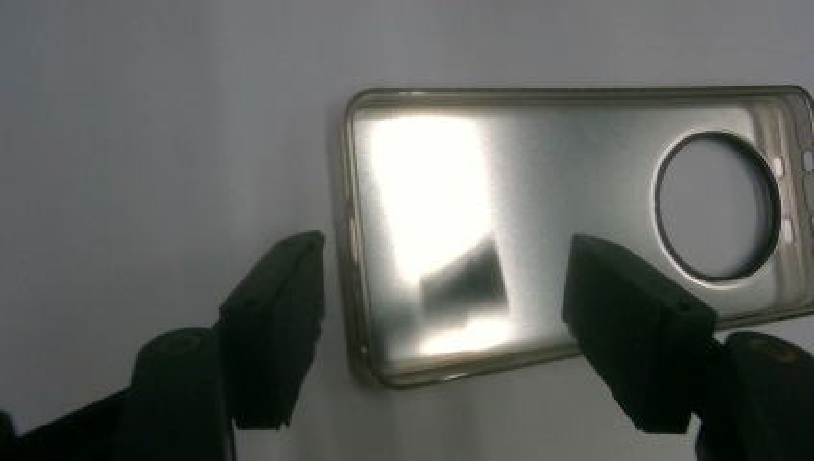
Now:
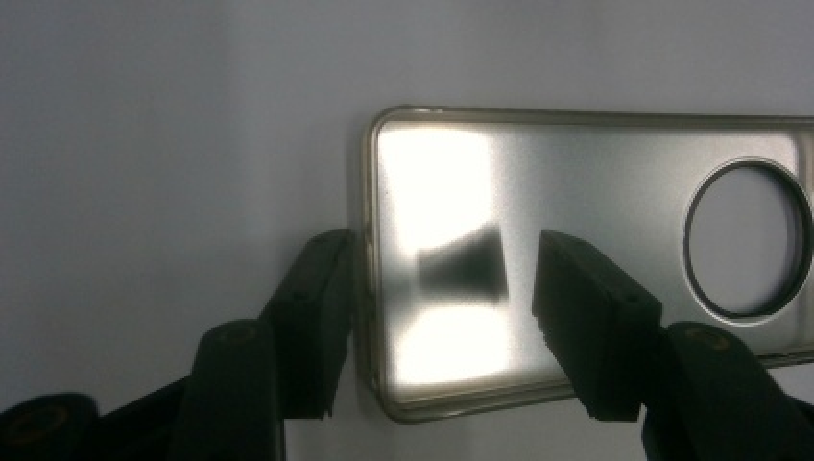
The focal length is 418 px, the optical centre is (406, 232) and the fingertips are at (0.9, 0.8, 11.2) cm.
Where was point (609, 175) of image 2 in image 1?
[577, 151]
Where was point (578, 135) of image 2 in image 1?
[544, 114]
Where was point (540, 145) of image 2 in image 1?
[508, 126]
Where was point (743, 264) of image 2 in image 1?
[716, 229]
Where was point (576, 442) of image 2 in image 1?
[579, 394]
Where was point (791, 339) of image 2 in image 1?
[773, 297]
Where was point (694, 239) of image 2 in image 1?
[664, 206]
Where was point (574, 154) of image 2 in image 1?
[543, 134]
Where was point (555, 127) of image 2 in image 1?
[520, 108]
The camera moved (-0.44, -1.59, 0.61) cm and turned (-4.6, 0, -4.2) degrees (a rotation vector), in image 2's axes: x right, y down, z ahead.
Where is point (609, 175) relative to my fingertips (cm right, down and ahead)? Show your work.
Match in image 1: (577, 151)
Lens distortion: small
Without the rotation = (577, 151) rotated by (4.6, 0, 4.2) degrees = (587, 129)
Parallax in y = 129 - 175 = -46 px
Pixels from centre = 129 - 232 = -103 px
Depth = (focal length · move down - pixels from centre · move ahead) / parallax = (418 · (-1.59) - (-103) · 0.61) / (-46) = (-664.62 - (-62.83)) / (-46) = -601.79 / (-46) = 13.1 cm
Right of the camera = (x - centre x) · depth / focal length = (609 - 406) · 13.1 / 418 = 6.4 cm
Down from the camera = (y - centre y) · depth / focal length = (175 - 232) · 13.1 / 418 = -1.8 cm
Offset = (right, down, depth) - fingertips = (6.4, -1.8, 13.1) - (0.9, 0.8, 11.2) = (5.5, -2.6, 1.9) cm
Would the fingertips close on that exact spot? no
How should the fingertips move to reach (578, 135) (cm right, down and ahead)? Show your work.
Match in image 1: (544, 114)
Lens distortion: small
Without the rotation = (544, 114) rotated by (4.6, 0, 4.2) degrees = (557, 88)
Parallax in y = 88 - 135 = -47 px
Pixels from centre = 88 - 232 = -144 px
Depth = (focal length · move down - pixels from centre · move ahead) / parallax = (418 · (-1.59) - (-144) · 0.61) / (-47) = (-664.62 - (-87.84)) / (-47) = -576.78 / (-47) = 12.3 cm
Right of the camera = (x - centre x) · depth / focal length = (578 - 406) · 12.3 / 418 = 5.1 cm
Down from the camera = (y - centre y) · depth / focal length = (135 - 232) · 12.3 / 418 = -2.9 cm
Offset = (right, down, depth) - fingertips = (5.1, -2.9, 12.3) - (0.9, 0.8, 11.2) = (4.2, -3.7, 1.1) cm
Would the fingertips close on that exact spot? no
